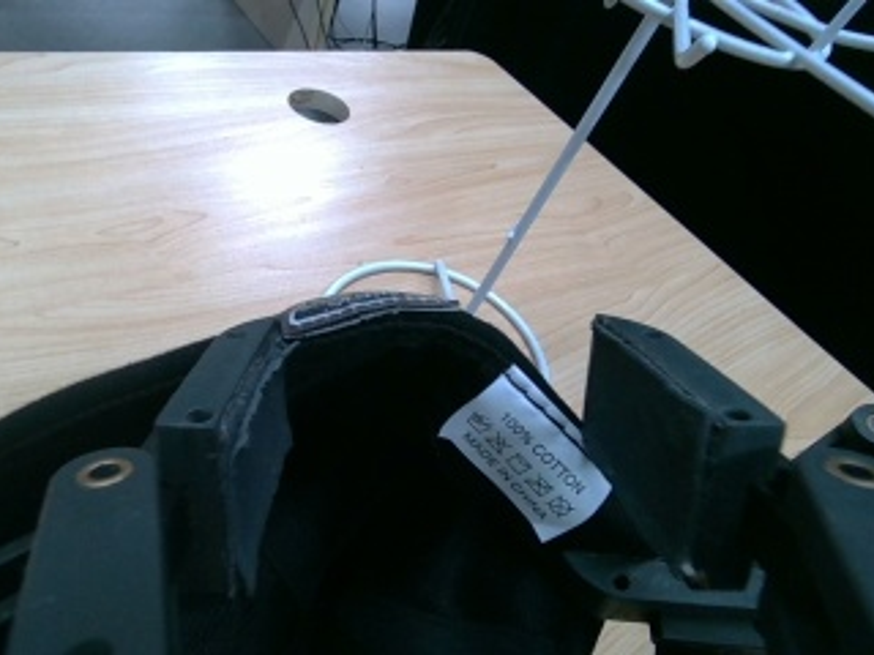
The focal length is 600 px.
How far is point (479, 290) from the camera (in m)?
0.30
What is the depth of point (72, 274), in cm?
29.6
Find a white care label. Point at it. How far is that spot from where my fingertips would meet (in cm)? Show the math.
Where the fingertips would meet: at (425, 367), depth ~ 11.4 cm
White care label: at (525, 459), depth ~ 12.3 cm
Ahead = object depth - fingertip depth = 12.3 - 11.4 = 0.9 cm
Right of the fingertips ~ 2.2 cm
Down from the fingertips ~ 2.0 cm
Distance = sqrt(ahead**2 + right**2 + down**2) = sqrt(0.9**2 + 2.2**2 + 2.0**2) = 3.1 cm
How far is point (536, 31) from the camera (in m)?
1.17
